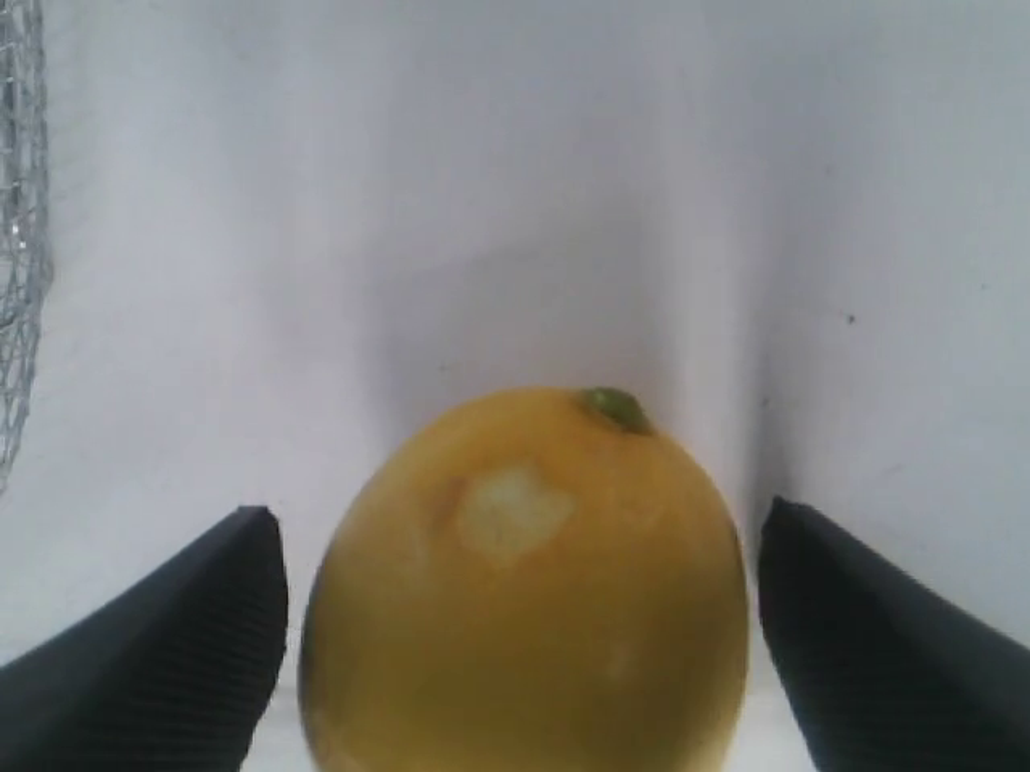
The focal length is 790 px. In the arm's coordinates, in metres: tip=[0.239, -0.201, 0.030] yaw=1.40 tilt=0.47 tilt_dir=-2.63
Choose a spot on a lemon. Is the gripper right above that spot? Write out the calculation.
Lemon: pixel (523, 595)
Where the gripper would land: (524, 561)
Error right in the image ≈ 0.010 m
Error up in the image ≈ 0.006 m (measured parallel to the ground, though from here the point appears below the landing spot)
Image right, in the arm's axes = (cos(yaw), sin(yaw)) = (cos(1.40), sin(1.40)) = (0.170, 0.985)
Image up, in the arm's axes = (-sin(yaw), cos(yaw)) = (-0.985, 0.170)
Move = error right · image right + error up · image up = 0.010 · (0.170, 0.985) + 0.006 · (-0.985, 0.170) = (-0.004, 0.011) m
New position = tip + move = (0.239, -0.201) + (-0.004, 0.011) = (0.235, -0.190) m
Distance to move = √((-0.004)² + 0.011²) = 0.012 m
Lined up (within 0.02 m)? 0.012 < 0.02, so yes
